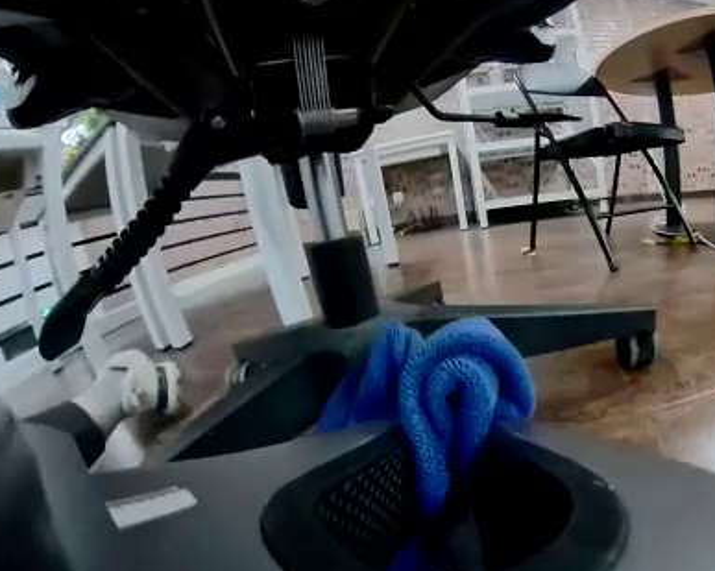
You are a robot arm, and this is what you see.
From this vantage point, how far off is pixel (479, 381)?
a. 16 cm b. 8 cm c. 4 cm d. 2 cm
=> b
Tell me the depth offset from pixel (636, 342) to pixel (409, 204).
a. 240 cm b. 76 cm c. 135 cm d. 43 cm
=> a
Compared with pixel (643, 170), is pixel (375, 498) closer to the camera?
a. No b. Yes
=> b
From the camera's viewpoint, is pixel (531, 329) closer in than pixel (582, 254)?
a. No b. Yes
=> b
